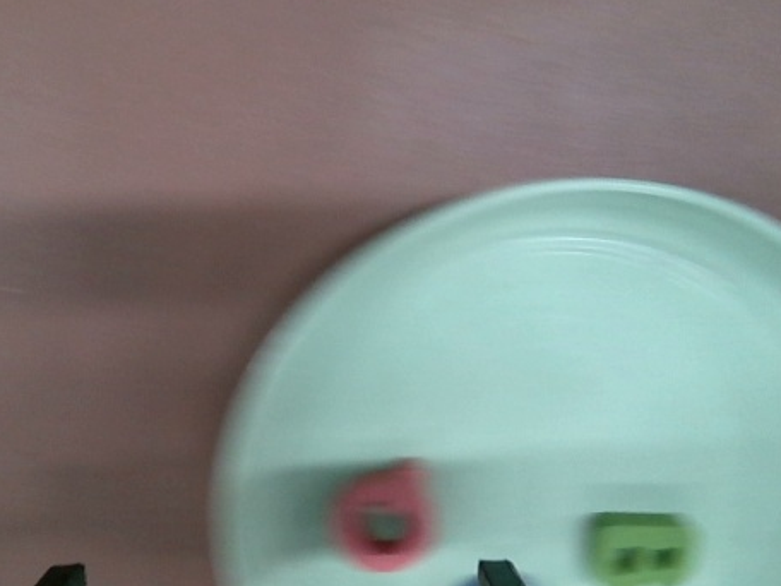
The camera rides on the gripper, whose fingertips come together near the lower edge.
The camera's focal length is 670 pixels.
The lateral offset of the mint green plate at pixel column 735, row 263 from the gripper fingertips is 12.2 centimeters right.
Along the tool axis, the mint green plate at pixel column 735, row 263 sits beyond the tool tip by 2.2 centimeters.
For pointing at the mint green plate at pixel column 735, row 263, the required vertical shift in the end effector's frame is up.
